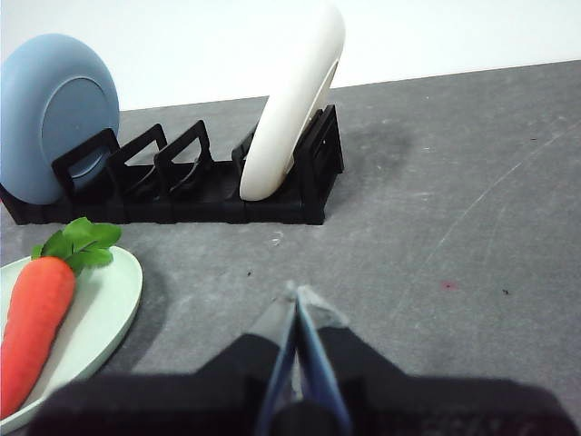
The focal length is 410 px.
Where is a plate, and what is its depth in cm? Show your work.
Position in the image: (59, 94)
Opposite edges: (59, 34), (59, 197)
Size in pixels = 197 - 34 = 163 px
True size ~ 17.7 cm
Depth = focal length * true size / size in pixels = 410 * 17.7 / 163 = 44.5 cm
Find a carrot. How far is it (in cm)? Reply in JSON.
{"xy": [43, 291], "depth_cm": 31.4}
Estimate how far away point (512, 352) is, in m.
0.24
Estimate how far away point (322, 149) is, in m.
0.42
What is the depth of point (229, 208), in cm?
41.2
